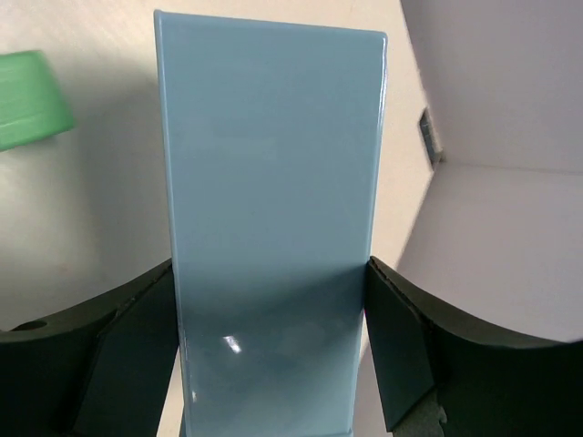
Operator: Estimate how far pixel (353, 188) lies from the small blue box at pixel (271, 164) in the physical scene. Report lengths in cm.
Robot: 2.9 cm
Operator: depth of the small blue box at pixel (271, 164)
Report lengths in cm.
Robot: 11.1 cm
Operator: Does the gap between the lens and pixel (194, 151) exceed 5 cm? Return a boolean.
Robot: true
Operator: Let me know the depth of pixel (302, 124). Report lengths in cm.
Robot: 10.9 cm
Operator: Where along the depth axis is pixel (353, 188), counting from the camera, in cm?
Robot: 11.9 cm
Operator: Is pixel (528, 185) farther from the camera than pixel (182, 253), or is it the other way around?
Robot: pixel (528, 185)
